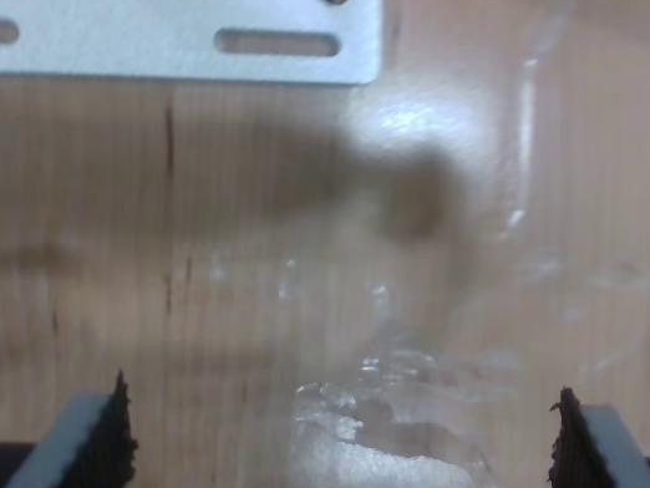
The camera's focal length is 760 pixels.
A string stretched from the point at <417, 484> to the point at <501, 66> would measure 11.5 cm.
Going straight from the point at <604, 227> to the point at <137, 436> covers 13.6 cm.
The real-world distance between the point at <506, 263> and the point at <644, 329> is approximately 4.6 cm.
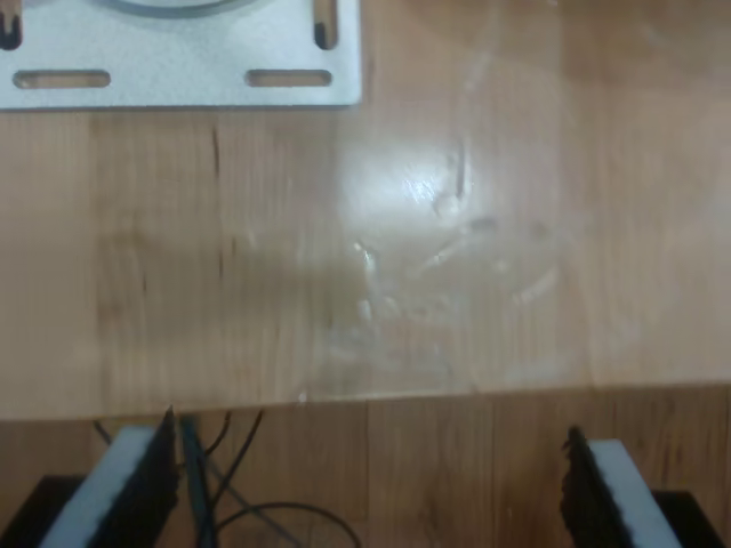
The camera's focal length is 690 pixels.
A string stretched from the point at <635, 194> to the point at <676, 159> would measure 2.3 cm.
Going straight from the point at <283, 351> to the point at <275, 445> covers 92.3 cm.
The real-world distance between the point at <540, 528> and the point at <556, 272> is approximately 106.1 cm.
